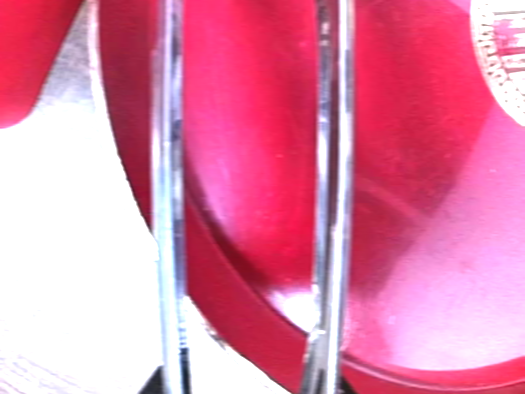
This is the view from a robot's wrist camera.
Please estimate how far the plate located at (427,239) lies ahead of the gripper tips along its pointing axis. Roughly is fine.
4 centimetres more.
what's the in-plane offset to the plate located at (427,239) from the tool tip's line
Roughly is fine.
Shift it 6 centimetres to the right and 1 centimetre up.
